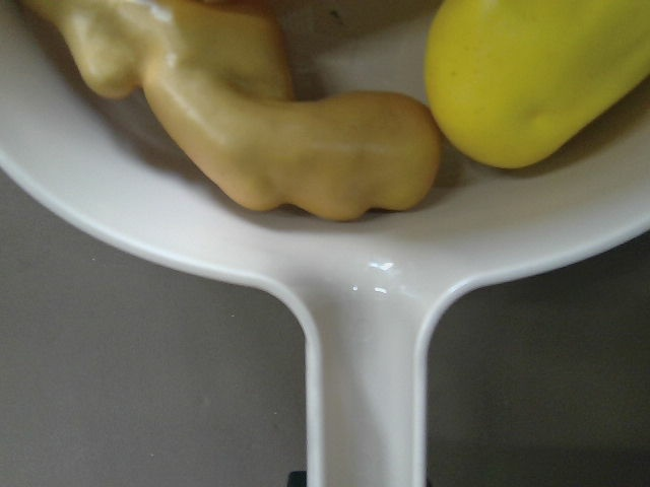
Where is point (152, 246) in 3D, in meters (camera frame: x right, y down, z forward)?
(-0.048, 0.000, 0.131)

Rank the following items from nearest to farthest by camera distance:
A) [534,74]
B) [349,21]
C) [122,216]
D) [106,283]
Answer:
[534,74], [122,216], [349,21], [106,283]

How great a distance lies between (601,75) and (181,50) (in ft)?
0.356

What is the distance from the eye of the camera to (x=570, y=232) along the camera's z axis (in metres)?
0.132

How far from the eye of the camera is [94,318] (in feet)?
0.630

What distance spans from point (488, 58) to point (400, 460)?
0.105 m

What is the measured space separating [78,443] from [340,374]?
15.3 centimetres

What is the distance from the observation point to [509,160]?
13.6 centimetres

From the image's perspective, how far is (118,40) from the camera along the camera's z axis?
13.0 centimetres

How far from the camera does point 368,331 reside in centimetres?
12.7

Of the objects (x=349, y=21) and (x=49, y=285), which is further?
(x=49, y=285)

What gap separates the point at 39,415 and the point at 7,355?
3.1 centimetres

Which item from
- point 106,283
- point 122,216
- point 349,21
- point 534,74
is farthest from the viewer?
point 106,283

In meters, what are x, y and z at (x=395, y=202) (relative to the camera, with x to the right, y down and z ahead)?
(0.022, -0.013, 0.145)

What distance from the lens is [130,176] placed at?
14.8 centimetres

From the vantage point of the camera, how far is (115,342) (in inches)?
7.67

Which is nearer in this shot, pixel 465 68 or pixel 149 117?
pixel 465 68

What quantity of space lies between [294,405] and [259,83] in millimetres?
131

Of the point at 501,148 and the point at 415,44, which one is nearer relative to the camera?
the point at 501,148

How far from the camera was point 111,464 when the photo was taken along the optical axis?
0.213 m

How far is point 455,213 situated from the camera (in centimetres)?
14.7

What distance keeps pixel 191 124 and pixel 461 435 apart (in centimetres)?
16.3

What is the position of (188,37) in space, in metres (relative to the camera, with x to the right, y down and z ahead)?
(-0.037, -0.057, 0.128)
